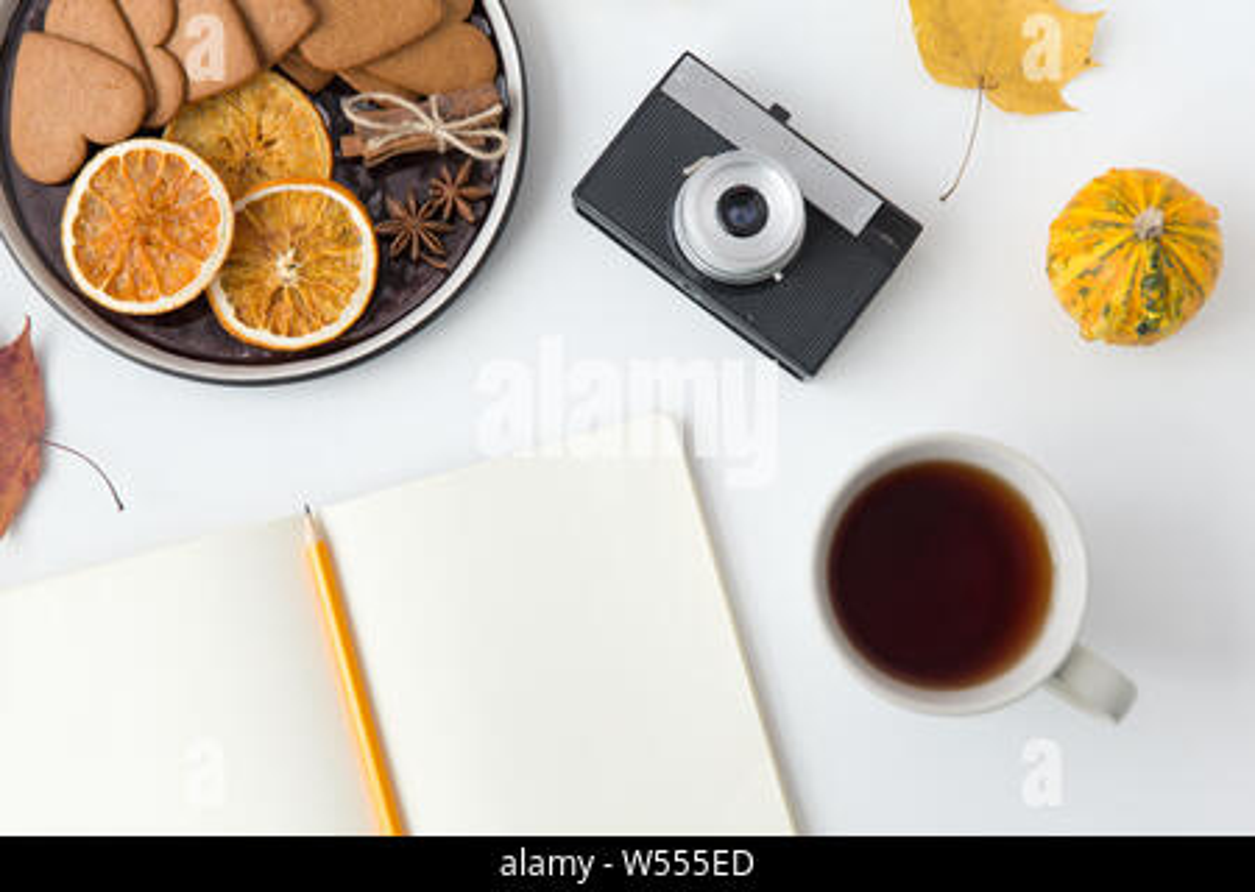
(1) The yellow pencil at (352, 681) is how far from the dried orange slice at (146, 227)?
Solution: 17.7cm
(2) How far does the white ceramic mug at (1061, 614) sit from the twine bow on cinnamon sticks at (425, 126)?
Solution: 27.9cm
(3) Report the depth value at the spot at (548, 720).
Solution: 64.5cm
(4) Quick one: depth of the small orange pumpkin at (1136, 257)?
Solution: 61.3cm
(5) From the camera, how far is the dried orange slice at (146, 227)?
Solution: 63.6cm
(6) Depth estimate for the white ceramic mug at (1061, 614), please.
Solution: 59.2cm
(7) So how far away from us is the twine bow on cinnamon sticks at (425, 126) in this picture?
Solution: 64.2cm
